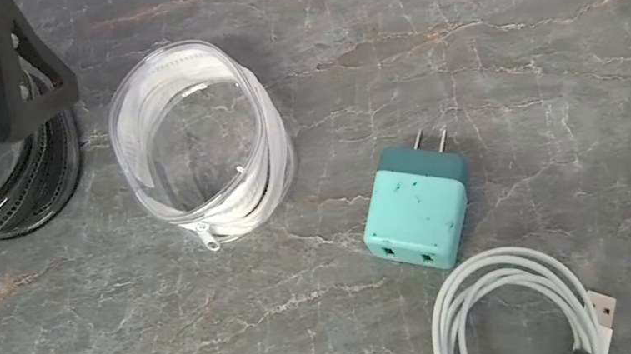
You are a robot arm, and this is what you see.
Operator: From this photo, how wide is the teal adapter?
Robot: Roughly 0.043 m
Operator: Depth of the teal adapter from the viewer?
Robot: Roughly 0.249 m
